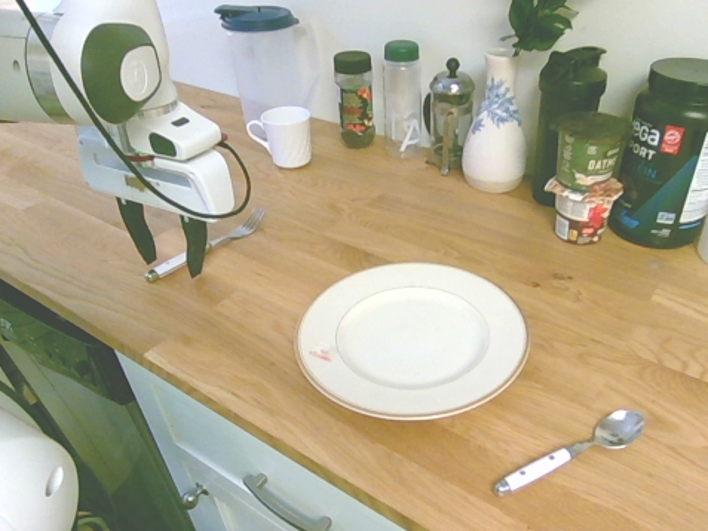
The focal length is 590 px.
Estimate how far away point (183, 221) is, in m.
0.697
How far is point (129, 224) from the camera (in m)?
0.739
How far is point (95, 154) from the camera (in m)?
0.689
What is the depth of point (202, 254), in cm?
73.2
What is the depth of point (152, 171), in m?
0.666
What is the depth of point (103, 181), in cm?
70.4
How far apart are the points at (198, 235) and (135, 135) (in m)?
0.135
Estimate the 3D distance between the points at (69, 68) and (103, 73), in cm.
2.5
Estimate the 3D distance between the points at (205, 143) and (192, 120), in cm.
3.3
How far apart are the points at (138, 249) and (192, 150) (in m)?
0.208
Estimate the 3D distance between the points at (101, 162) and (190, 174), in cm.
14.4
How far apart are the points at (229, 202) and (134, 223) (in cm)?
15.0
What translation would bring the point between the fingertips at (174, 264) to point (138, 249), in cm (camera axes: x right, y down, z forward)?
-4.4, -1.9, -0.5
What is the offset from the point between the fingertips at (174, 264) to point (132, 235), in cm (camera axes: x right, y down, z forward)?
-4.6, -3.7, -1.7
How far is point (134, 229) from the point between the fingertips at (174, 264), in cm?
6.4
